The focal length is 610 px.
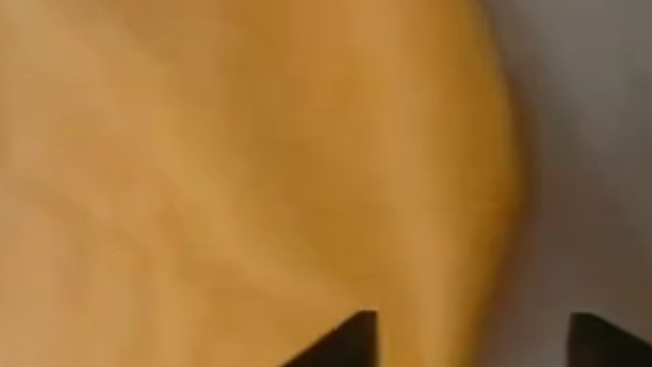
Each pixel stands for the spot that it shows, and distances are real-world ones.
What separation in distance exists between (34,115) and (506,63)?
15.8 centimetres

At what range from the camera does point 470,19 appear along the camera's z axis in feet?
0.447

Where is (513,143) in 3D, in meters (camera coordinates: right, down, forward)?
(0.042, -0.009, 0.132)

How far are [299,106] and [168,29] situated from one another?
0.163 feet

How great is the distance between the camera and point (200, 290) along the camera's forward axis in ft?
0.602

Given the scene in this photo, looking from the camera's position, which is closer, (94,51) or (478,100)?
(478,100)

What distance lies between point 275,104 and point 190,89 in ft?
0.096

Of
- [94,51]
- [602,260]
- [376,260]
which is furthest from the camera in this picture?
[94,51]

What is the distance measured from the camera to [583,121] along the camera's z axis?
0.124 m

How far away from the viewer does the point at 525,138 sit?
13.1cm

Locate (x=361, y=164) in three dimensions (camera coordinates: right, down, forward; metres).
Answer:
(0.009, -0.004, 0.152)

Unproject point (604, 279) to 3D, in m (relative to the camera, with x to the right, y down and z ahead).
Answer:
(0.060, 0.020, 0.122)

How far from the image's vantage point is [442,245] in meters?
0.141

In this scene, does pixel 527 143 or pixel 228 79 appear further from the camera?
pixel 228 79

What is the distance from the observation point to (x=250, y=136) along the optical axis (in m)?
0.170

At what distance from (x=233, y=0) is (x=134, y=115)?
1.90 inches

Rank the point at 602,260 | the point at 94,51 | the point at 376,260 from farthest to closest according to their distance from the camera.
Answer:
the point at 94,51
the point at 376,260
the point at 602,260

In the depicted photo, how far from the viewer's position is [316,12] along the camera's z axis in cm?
15.8

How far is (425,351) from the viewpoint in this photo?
0.471ft

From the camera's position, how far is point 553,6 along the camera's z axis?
127 mm

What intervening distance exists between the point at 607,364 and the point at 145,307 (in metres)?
0.151

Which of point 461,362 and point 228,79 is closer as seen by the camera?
point 461,362

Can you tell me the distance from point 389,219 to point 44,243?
5.14 inches
